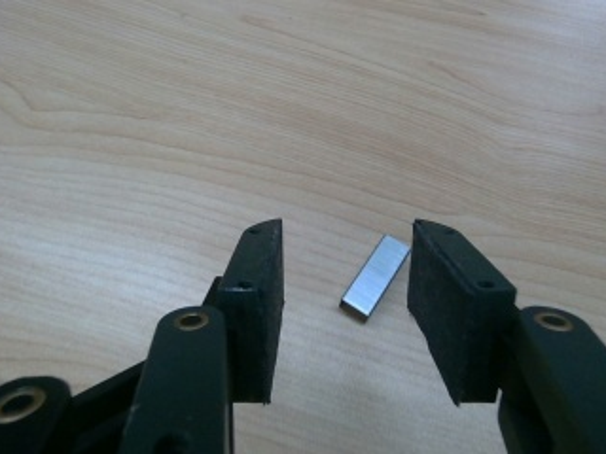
Q1. How far is pixel (534,188) from where the picture was taken?
(A) 19.4 centimeters
(B) 10.1 centimeters
A1. (A)

Q2. Between pixel (332,139) and pixel (110,123), how far is it?
(A) 5.9 centimeters
(B) 11.3 centimeters
(C) 3.1 centimeters
A2. (B)

Q3. Okay, pixel (586,104) versus pixel (408,314): which one's closer to the camera?
(A) pixel (586,104)
(B) pixel (408,314)
A3. (B)

Q4. What is the distance between the camera and pixel (40,303)?
(A) 16.7 centimeters
(B) 7.9 centimeters
A4. (A)

Q5. From the camera, how far is pixel (110,123)?
(A) 12.4 centimeters
(B) 7.3 centimeters
(C) 21.1 centimeters
(D) 35.9 centimeters
A5. (C)

Q6. Are the camera and pixel (101,220) separated by more than 8 centimeters?
(A) No
(B) Yes
A6. (B)

Q7. Depth estimate for pixel (332,139), please.
(A) 7.5 centimeters
(B) 4.5 centimeters
(C) 20.7 centimeters
(D) 12.5 centimeters
A7. (C)

